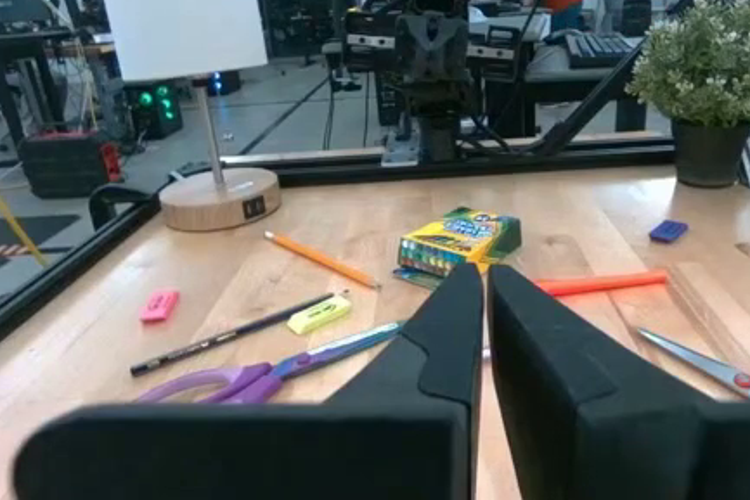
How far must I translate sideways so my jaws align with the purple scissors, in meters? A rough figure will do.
Left: 0.13 meters
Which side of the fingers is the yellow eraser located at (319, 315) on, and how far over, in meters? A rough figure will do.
Left: 0.10 meters
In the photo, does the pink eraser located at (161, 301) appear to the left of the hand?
Yep
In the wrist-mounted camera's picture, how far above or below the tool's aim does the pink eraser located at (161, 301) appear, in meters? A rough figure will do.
Down: 0.19 meters
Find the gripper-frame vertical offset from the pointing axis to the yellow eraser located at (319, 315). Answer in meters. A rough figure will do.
Down: 0.19 meters
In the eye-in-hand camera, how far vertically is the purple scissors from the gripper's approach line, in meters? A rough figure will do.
Down: 0.19 meters
